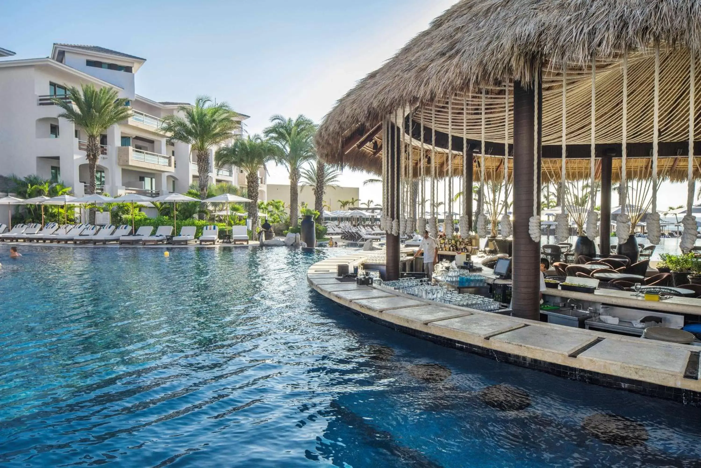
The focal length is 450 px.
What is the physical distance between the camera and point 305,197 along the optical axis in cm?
5984

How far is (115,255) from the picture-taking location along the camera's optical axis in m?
18.2

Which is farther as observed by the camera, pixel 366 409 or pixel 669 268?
pixel 669 268

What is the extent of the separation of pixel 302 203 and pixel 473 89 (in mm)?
38430

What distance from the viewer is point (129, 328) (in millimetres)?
7312

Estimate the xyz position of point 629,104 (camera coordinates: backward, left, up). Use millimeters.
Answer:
(-9180, -5744, 2666)

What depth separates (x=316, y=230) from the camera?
88.0ft

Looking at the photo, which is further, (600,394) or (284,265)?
(284,265)

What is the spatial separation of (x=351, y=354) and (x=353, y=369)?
553mm

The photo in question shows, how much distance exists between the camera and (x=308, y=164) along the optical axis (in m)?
32.0

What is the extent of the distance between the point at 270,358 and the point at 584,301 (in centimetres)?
476

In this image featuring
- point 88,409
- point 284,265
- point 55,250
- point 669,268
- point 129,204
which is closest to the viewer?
point 88,409

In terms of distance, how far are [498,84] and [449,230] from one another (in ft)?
8.48

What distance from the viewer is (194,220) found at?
26578mm

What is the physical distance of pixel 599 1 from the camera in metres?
4.99

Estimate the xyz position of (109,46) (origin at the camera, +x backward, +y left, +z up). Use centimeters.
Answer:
(-3712, 2011, 1559)

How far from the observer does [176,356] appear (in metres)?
5.94

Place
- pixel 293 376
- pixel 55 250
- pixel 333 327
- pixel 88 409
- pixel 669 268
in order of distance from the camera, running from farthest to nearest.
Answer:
pixel 55 250
pixel 669 268
pixel 333 327
pixel 293 376
pixel 88 409

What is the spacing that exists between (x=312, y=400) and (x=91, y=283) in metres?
9.26

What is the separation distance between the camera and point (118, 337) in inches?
269

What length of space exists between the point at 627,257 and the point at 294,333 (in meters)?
8.94

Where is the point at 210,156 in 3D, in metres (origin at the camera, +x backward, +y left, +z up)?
(-43.94, 13.85, 7.60)

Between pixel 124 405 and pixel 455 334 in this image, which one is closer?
pixel 124 405
